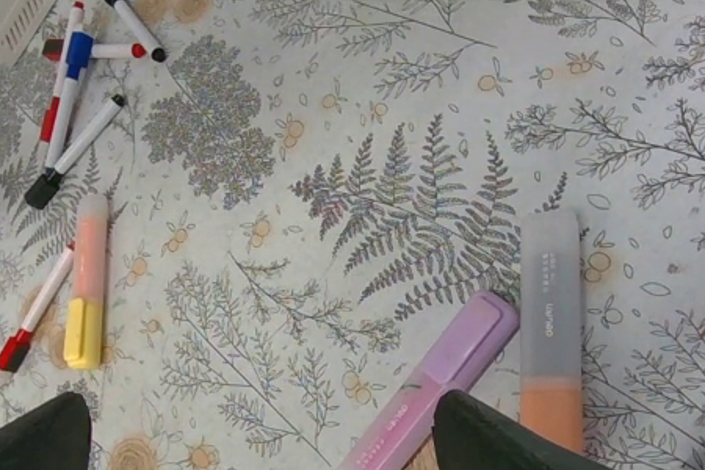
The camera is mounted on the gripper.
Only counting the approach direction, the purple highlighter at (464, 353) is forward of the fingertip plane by 0.10 m.
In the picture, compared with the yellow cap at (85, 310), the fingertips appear lower.
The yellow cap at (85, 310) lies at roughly 0.44 m from the camera.
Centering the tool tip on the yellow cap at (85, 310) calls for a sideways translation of 0.11 m left.
